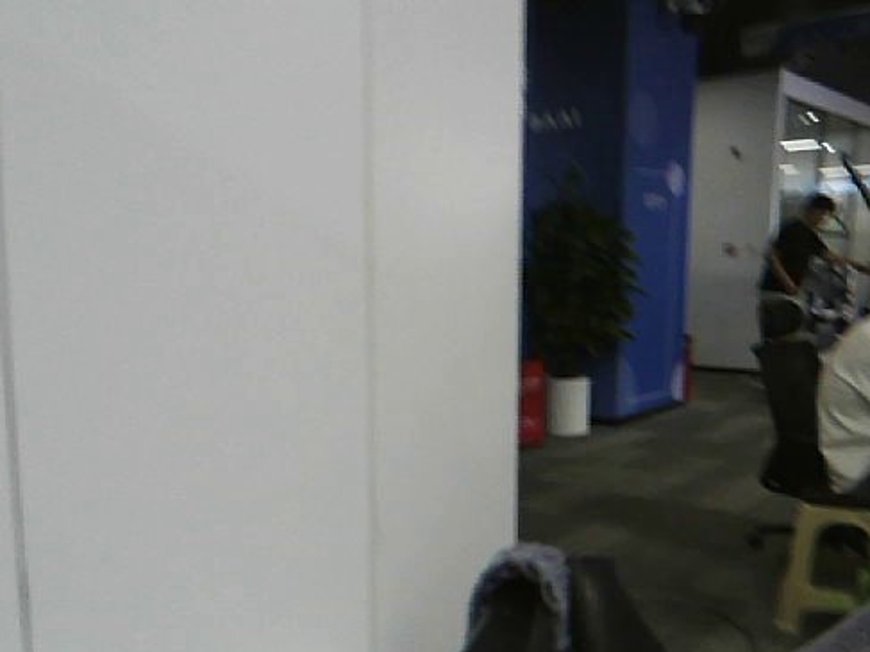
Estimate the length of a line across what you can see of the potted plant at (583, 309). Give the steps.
Real size ≈ 165.6 cm
Opposite edges: (575, 173), (589, 409)
Size in pixels = √((589 − 575)² + (409 − 173)²) = 236 px
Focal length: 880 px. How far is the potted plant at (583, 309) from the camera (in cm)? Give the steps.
Distance = focal length × real size ÷ size in pixels = 880 × 165.6 ÷ 236 = 617.5 cm
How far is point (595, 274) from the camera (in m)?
5.938
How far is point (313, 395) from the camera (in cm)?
104.8
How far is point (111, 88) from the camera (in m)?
0.826
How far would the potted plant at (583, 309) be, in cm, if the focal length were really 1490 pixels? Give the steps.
Distance = focal length × real size ÷ size in pixels = 1490 × 165.6 ÷ 236 = 1045.5 cm
